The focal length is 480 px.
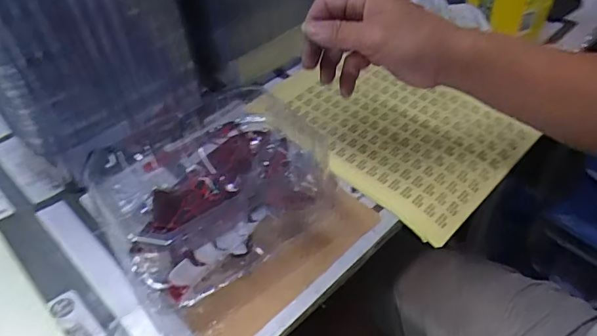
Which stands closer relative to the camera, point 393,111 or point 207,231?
point 207,231

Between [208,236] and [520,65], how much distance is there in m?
0.31

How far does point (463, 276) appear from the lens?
648 mm

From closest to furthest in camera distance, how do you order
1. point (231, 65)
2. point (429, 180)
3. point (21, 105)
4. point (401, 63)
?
point (401, 63) < point (21, 105) < point (429, 180) < point (231, 65)

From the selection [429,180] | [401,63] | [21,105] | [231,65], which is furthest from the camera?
[231,65]

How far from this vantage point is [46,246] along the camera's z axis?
48.2cm

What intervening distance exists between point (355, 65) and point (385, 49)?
0.09 metres

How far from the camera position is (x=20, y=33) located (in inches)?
16.02

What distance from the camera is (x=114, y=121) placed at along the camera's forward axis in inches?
20.28

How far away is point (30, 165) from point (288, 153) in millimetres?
324

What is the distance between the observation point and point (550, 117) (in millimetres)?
451

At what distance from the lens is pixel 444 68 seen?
16.12 inches

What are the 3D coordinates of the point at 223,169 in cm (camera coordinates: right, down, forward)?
(-7.1, 0.2, 45.3)

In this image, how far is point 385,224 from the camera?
0.49 metres

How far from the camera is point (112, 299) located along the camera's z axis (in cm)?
43.8

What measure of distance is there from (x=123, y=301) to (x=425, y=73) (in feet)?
1.10

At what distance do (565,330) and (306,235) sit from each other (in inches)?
12.67

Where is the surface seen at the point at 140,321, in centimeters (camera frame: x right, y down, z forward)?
(-13.9, 13.5, 42.4)

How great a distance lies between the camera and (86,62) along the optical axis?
0.46m

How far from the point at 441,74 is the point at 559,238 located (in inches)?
23.74

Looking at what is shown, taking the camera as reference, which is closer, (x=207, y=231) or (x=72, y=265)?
(x=207, y=231)

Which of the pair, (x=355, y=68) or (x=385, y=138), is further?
(x=385, y=138)

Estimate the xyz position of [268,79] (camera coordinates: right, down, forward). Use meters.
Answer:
(-0.041, -0.122, 0.665)
